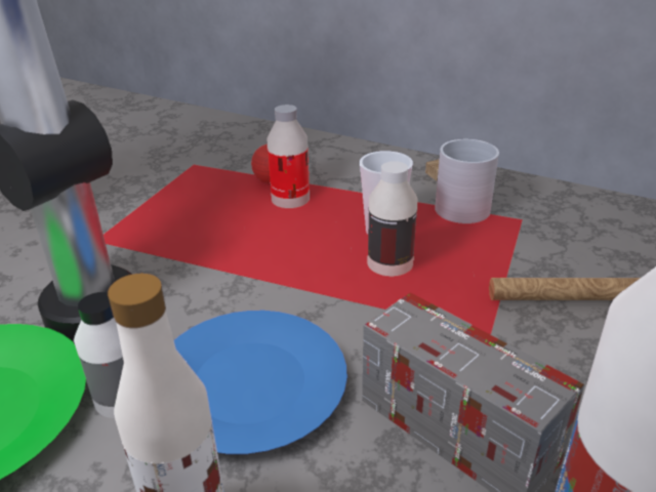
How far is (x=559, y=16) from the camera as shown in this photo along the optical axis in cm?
96.6

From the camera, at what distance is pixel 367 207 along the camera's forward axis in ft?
2.62

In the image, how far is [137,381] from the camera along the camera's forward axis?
370mm

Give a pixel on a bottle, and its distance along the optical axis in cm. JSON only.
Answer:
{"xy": [160, 397], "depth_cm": 37.3}

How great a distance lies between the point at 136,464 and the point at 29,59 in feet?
1.16

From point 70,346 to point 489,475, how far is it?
1.365 feet

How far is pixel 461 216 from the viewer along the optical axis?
2.771 ft

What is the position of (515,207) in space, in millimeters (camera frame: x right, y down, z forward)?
(262, -54, 884)

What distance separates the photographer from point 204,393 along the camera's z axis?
405 millimetres

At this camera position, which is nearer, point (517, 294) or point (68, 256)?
point (68, 256)

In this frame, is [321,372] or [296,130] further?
[296,130]

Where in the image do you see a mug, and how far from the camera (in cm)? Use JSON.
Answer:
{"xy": [465, 180], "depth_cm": 81.5}

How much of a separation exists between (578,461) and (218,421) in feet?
1.03

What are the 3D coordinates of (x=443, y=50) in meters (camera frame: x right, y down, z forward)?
(0.199, -0.337, 1.083)

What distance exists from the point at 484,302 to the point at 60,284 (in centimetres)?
46.0

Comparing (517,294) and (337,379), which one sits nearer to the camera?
(337,379)

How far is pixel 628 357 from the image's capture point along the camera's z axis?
0.30 meters

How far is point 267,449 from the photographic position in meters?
0.52

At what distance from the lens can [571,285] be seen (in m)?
0.69
